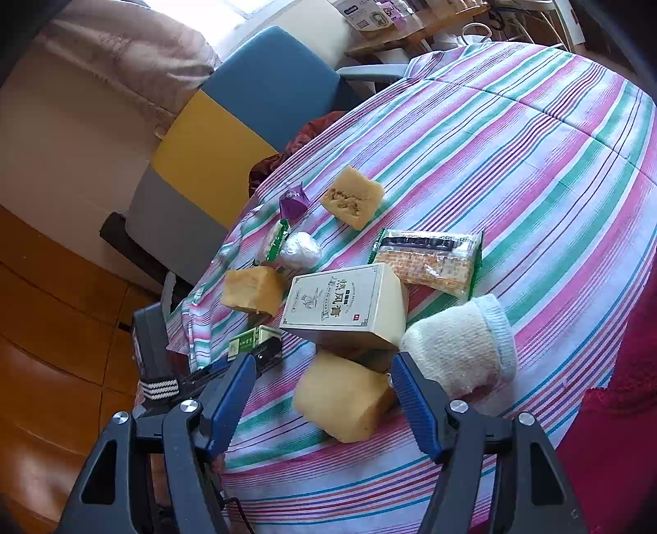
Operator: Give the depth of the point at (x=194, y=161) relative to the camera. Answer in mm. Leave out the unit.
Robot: 800
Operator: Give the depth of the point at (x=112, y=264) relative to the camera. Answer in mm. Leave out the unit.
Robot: 1216
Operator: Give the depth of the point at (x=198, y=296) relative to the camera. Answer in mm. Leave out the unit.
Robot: 538
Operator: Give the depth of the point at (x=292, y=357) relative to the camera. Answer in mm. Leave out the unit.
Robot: 267
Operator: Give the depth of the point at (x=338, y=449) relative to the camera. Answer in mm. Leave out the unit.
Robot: 180
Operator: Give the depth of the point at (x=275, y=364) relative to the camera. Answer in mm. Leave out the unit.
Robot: 278
